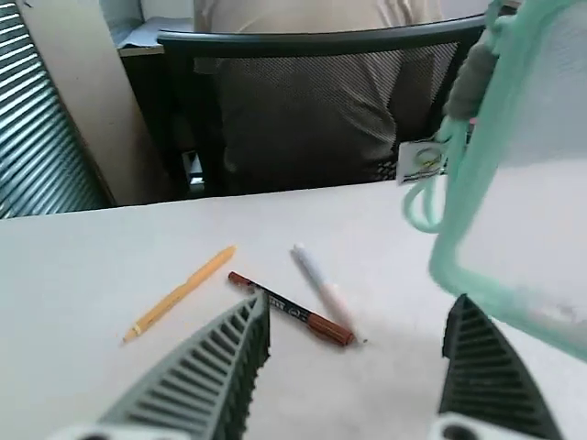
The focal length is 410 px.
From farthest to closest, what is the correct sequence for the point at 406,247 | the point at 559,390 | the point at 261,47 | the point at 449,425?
the point at 261,47
the point at 406,247
the point at 559,390
the point at 449,425

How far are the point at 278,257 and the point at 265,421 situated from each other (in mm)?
168

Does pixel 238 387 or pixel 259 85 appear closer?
pixel 238 387

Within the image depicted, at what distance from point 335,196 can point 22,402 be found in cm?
35.6

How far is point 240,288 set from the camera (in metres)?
0.390

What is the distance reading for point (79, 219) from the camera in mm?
521

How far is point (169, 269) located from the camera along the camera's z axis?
0.423 meters

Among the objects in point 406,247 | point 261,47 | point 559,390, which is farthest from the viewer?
point 261,47

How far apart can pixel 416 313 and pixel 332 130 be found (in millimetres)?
433

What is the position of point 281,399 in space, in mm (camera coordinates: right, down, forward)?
(-9, 126, 296)

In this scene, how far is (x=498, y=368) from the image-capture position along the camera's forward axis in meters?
0.090

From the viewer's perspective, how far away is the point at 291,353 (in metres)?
0.325

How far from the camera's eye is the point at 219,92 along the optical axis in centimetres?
64.4

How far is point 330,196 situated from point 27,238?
0.367 m

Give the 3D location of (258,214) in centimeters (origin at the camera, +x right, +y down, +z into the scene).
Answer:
(-4.2, -1.0, 48.5)

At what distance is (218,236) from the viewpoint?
45.8 centimetres

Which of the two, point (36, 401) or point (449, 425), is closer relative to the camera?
point (449, 425)

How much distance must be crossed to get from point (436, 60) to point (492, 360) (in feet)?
2.121

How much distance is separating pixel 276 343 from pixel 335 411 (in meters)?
0.073

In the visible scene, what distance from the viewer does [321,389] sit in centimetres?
29.8

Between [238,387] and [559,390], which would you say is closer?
[238,387]

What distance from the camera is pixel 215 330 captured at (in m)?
0.106

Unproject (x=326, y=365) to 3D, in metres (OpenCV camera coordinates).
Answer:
(0.025, 0.108, 0.313)
